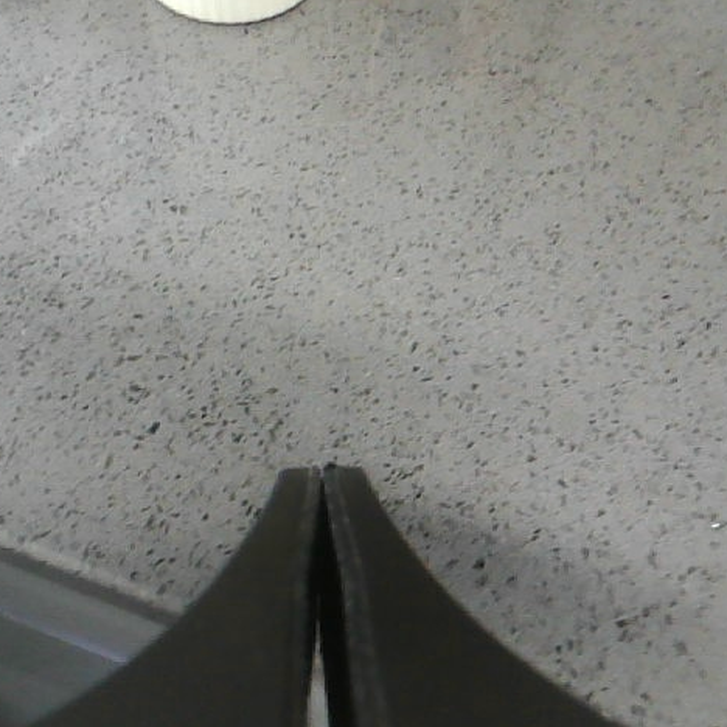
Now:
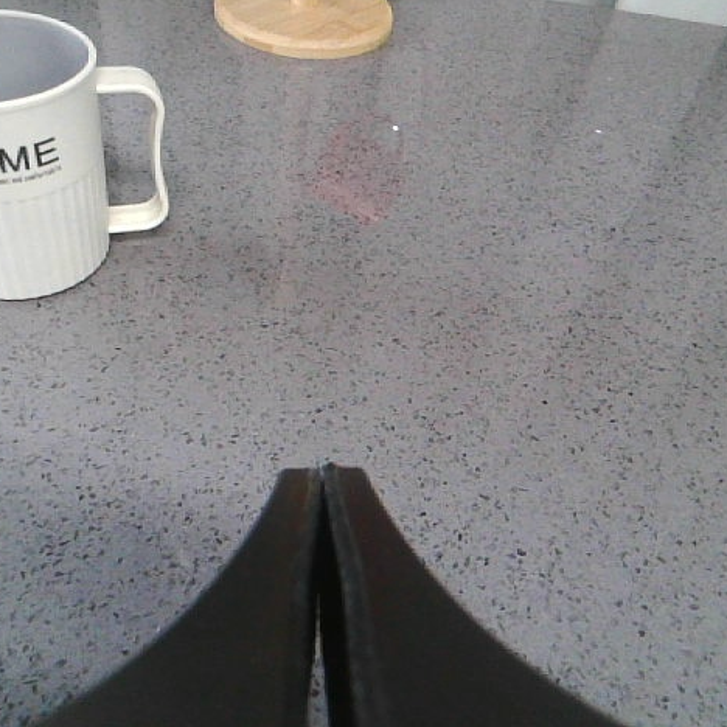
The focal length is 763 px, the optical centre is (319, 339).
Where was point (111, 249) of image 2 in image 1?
out of view
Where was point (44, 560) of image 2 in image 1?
[255, 291]
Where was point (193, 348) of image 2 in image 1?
[410, 92]
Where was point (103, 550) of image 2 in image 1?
[313, 290]
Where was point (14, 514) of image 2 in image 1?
[225, 245]
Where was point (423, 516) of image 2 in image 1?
[665, 299]
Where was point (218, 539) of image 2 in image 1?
[432, 295]
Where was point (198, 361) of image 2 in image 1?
[415, 106]
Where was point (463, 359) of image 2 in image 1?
out of view
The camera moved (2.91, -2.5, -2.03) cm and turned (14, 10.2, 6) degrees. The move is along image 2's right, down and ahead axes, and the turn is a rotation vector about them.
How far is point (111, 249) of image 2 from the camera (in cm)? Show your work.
Same point in image 1: out of view, so can't triangulate
Depth by eye: about 37.2 cm
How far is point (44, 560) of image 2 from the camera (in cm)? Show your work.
Same point in image 1: (255, 291)
Lens distortion: small
With the camera's turn undone = (255, 291) rotated by (-14, -10.2, -6) degrees = (117, 495)
Disparity in x = 117 - 44 = 73 px
Pixels from centre = 117 - 319 = -202 px
Depth = (focal length * move right - pixels from centre * move ahead) / disparity = (763 * 2.91 - (-202) * (-2.03)) / 73 = (2220.33 - 410.06) / 73 = 1810.27 / 73 = 24.8 cm
